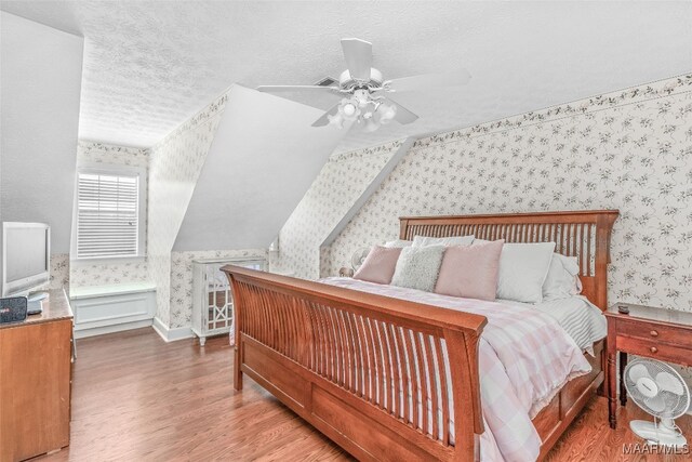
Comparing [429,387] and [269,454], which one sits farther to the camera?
[269,454]

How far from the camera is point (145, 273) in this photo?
4684 mm

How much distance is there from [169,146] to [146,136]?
1.04ft

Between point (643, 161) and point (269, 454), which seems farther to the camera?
point (643, 161)

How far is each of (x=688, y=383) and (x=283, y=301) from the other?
9.50ft

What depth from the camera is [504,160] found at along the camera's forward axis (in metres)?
3.32

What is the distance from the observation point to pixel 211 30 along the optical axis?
6.35 ft

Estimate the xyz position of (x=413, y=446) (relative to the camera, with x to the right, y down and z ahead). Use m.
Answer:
(0.29, 0.92, 1.44)

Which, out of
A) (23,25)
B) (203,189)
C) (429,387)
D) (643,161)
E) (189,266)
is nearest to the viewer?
(429,387)

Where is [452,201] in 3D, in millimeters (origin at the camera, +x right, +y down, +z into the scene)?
(1171, -321, 3729)

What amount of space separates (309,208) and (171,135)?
2125mm

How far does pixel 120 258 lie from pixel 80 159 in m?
1.30

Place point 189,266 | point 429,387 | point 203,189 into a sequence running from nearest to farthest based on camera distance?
point 429,387 < point 203,189 < point 189,266

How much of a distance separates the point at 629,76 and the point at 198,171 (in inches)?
142

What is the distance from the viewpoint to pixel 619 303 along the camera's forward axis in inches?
98.2

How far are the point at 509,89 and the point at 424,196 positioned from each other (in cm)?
153

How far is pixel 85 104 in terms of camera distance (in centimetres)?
299

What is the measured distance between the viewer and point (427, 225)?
376 centimetres

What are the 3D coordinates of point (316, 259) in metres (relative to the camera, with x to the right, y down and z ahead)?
(-0.44, 0.42, 5.02)

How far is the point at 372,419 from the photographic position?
5.36ft

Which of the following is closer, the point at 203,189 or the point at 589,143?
the point at 589,143

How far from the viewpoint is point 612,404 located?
7.14ft

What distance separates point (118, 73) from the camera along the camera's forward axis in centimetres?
242
